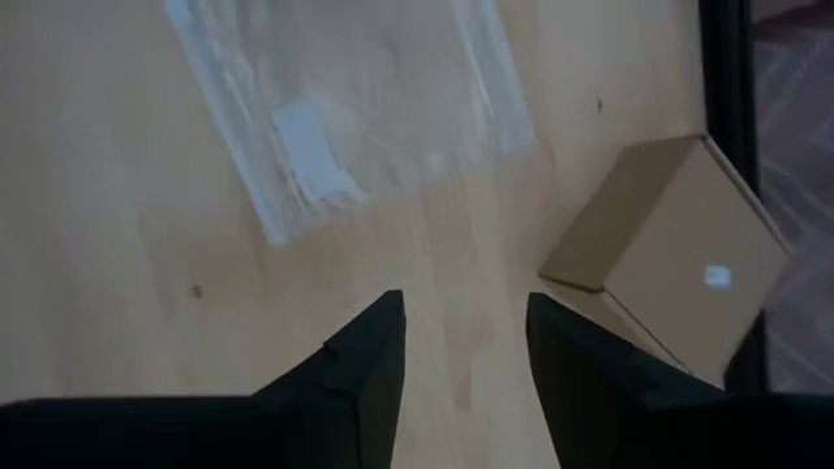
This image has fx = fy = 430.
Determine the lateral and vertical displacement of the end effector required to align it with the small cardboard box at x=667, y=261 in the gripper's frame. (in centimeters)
11.9 centimeters to the right; 3.4 centimeters down
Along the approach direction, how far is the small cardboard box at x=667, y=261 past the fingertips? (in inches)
roughly 4.2 inches
